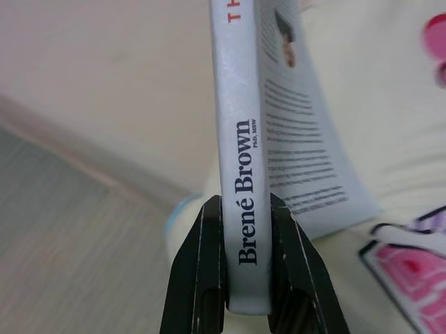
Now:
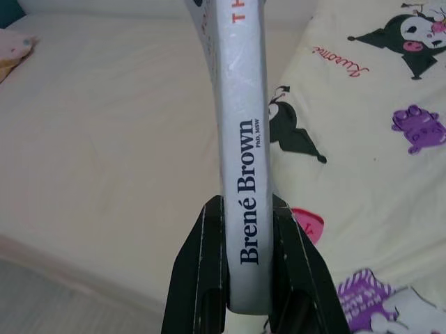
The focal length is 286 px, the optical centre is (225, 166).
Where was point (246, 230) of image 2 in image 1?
moved
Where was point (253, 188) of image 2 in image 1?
moved
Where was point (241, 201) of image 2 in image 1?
moved
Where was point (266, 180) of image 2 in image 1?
moved
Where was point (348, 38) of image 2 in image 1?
out of view
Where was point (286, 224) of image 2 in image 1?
on the gripper
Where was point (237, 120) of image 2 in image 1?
moved
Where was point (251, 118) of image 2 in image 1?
moved
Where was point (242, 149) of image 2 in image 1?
moved
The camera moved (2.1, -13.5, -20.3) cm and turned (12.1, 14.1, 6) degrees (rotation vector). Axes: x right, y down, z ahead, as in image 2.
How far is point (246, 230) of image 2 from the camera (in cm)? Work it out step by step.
Match in image 1: it moved, so can't triangulate
Depth by eye: about 7.2 cm
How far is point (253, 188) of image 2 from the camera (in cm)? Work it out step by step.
Match in image 1: it moved, so can't triangulate
Depth by eye: about 7.2 cm
